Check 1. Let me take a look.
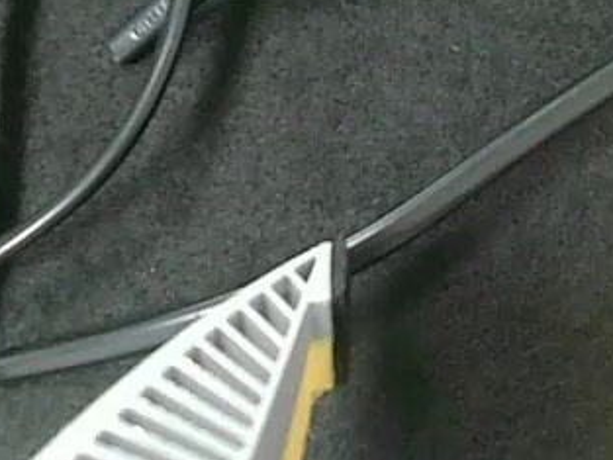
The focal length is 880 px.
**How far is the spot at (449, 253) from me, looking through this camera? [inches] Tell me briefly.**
5.7 inches.

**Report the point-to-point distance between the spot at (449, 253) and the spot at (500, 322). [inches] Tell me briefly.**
Around 0.5 inches.

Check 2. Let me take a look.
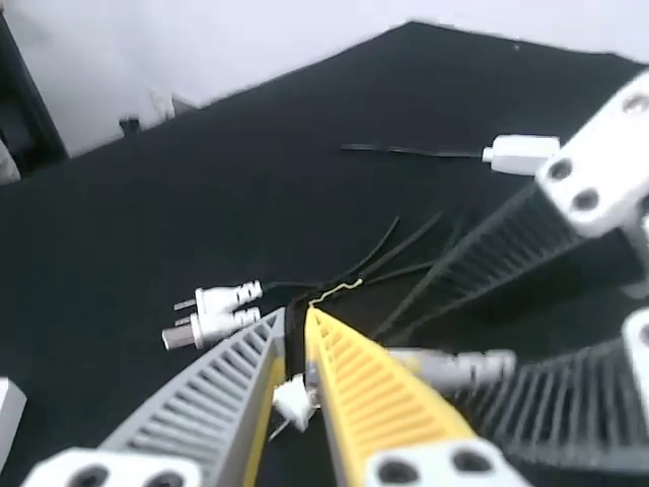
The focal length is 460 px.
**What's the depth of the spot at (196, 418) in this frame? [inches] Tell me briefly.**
Roughly 3.5 inches.

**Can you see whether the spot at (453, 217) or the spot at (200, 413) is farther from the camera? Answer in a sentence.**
That would be the spot at (453, 217).

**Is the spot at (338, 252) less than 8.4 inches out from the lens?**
No

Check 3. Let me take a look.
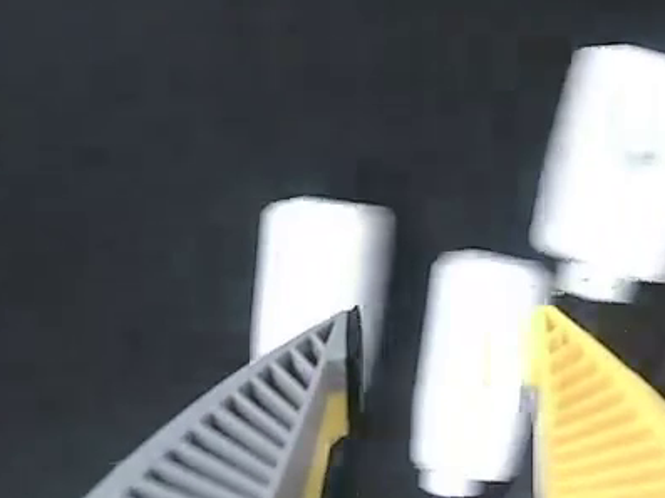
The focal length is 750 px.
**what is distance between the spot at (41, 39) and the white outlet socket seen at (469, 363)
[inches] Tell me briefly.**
6.7 inches or so.

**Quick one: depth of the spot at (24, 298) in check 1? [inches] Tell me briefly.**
About 6.1 inches.

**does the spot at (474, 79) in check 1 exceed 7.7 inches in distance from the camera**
No

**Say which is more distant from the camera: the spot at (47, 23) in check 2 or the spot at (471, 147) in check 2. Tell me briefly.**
The spot at (47, 23) in check 2, I'd say.

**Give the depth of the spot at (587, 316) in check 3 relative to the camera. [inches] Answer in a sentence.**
It's roughly 7.8 inches from the lens.

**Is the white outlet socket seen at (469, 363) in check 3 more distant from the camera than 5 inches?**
Yes

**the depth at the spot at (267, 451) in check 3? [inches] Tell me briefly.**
4.1 inches from the camera.

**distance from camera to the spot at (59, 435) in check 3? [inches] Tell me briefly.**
9.6 inches or so.

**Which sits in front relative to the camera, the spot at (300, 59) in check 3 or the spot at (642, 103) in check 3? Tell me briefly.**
The spot at (642, 103) in check 3, I think.

